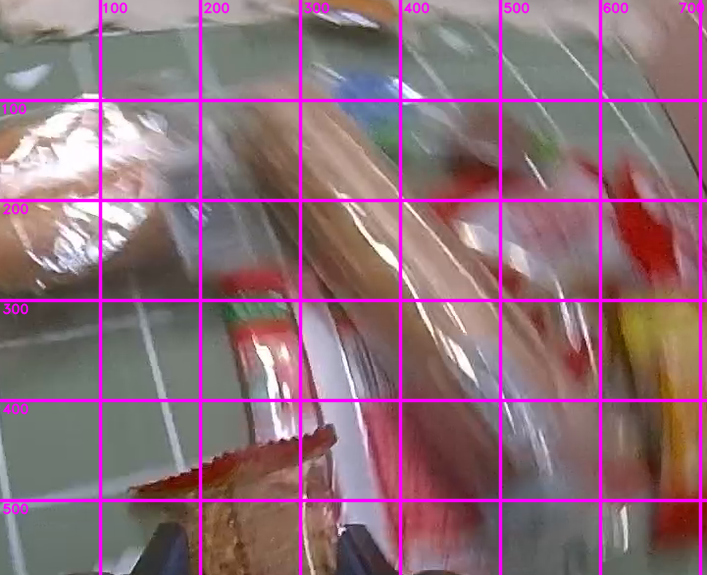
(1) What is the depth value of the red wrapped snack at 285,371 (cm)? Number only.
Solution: 20.9
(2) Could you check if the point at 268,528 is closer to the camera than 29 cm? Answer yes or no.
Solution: Yes
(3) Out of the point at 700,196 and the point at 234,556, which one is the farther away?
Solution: point at 700,196
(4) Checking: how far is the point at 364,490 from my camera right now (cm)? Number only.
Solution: 19.4
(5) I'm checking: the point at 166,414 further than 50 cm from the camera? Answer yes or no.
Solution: No
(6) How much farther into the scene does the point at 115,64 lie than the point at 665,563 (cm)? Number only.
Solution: 7.7
